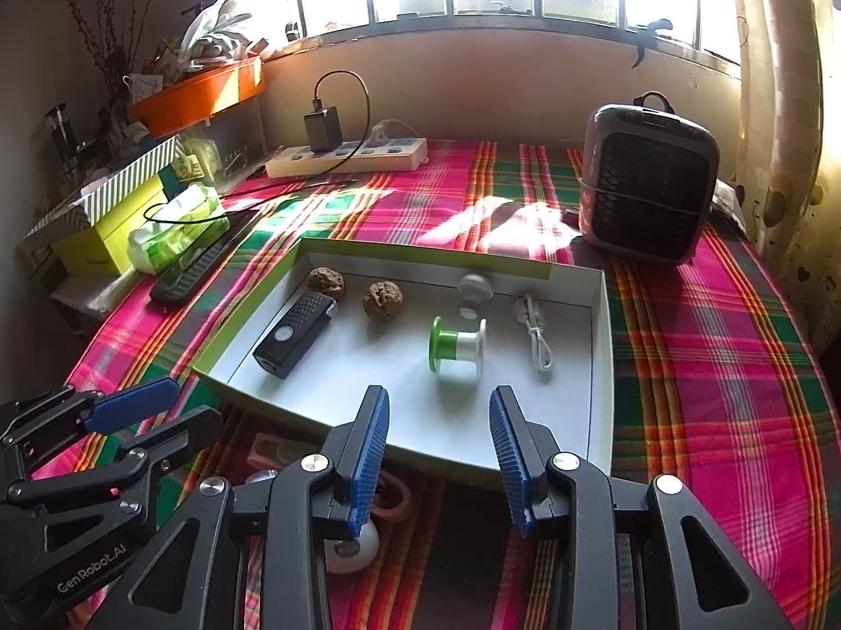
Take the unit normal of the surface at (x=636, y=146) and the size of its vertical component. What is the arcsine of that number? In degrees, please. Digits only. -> 6
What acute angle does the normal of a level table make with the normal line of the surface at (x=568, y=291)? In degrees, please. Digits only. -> 87
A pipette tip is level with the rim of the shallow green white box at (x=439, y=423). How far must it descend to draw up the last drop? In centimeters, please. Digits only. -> 3
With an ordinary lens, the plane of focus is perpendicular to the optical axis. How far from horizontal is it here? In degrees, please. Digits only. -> 45
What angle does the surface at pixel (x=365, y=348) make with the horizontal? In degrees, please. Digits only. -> 1
